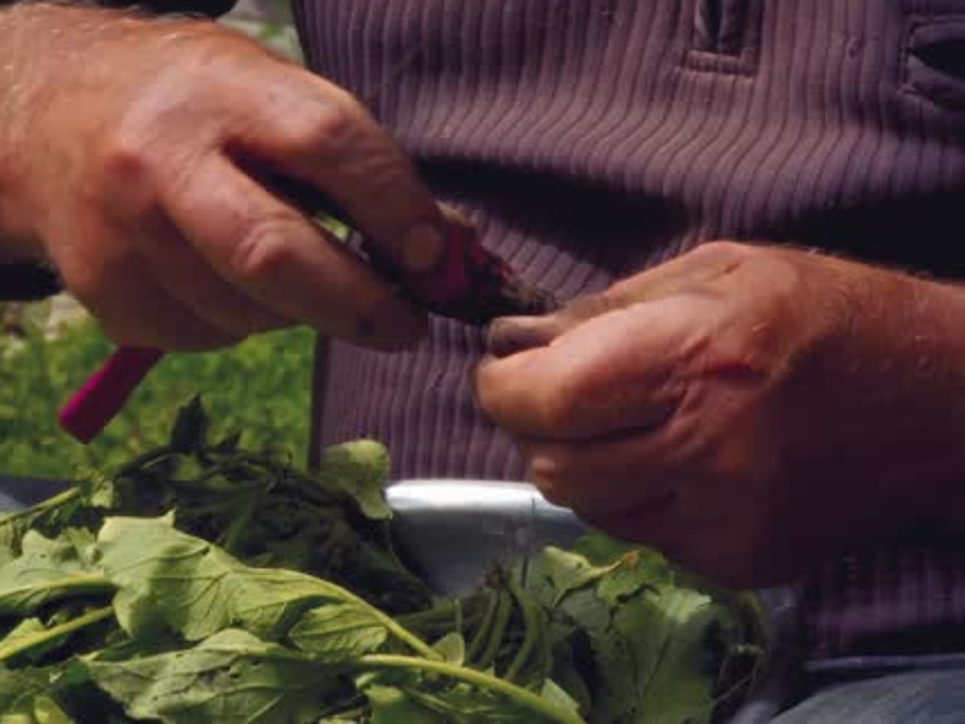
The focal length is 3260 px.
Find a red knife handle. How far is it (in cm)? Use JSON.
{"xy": [107, 391], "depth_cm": 106.3}
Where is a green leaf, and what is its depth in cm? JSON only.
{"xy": [215, 589], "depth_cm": 89.8}
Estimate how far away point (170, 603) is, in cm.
89.1
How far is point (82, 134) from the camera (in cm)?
96.6
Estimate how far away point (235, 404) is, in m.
2.006
